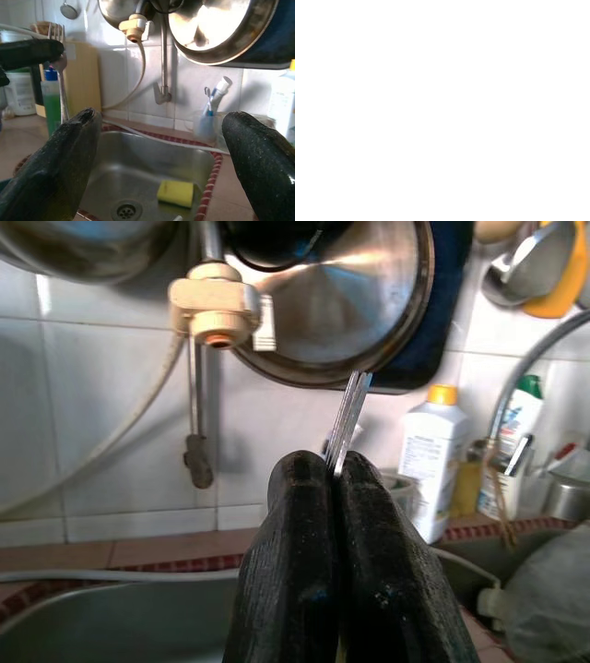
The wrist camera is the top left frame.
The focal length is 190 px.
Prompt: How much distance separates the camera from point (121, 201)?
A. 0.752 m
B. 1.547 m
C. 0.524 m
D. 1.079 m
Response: C.

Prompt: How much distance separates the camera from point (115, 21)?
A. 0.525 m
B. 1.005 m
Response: A.

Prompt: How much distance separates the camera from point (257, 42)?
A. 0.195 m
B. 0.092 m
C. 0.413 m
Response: C.

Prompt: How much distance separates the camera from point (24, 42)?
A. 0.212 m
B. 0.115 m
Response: A.

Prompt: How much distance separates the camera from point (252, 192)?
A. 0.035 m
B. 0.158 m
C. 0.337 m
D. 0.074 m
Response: D.

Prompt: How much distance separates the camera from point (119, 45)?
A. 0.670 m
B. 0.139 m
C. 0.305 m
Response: A.

